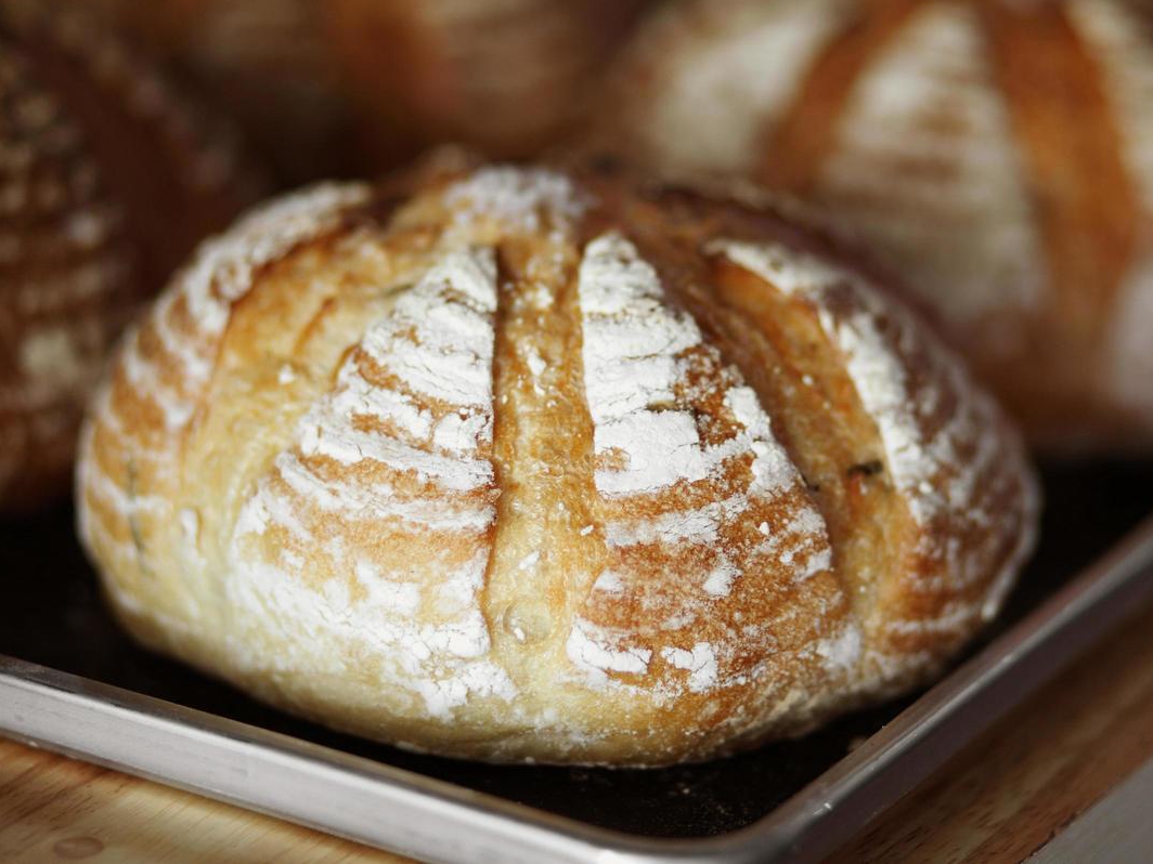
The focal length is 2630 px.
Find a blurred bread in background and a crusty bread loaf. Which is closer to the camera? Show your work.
Blurred bread in background: pixel (1040, 180), depth ≈ 64.9 cm
Crusty bread loaf: pixel (547, 468), depth ≈ 48.7 cm
Compare the depths: 48.7 < 64.9
Closer to the camera: crusty bread loaf
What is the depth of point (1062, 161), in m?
0.65
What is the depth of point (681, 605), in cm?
48.0
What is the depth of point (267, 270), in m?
0.53
